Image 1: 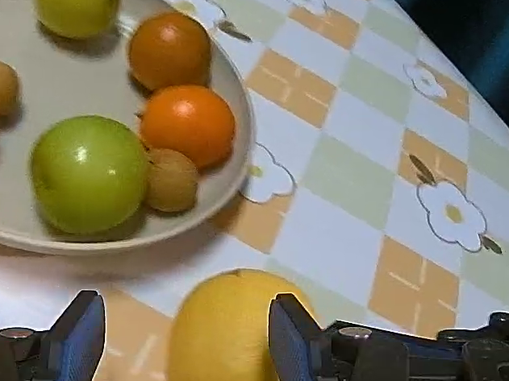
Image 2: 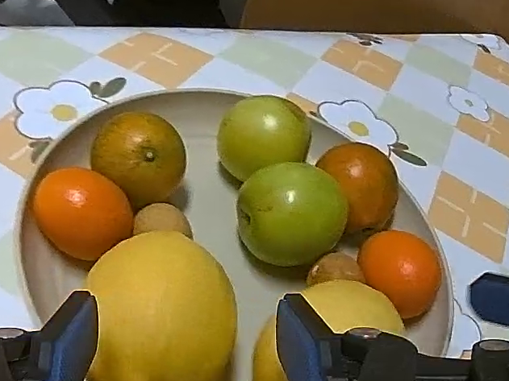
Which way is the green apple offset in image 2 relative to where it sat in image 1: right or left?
right

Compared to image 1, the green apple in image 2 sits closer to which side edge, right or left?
right

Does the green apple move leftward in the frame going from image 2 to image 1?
yes

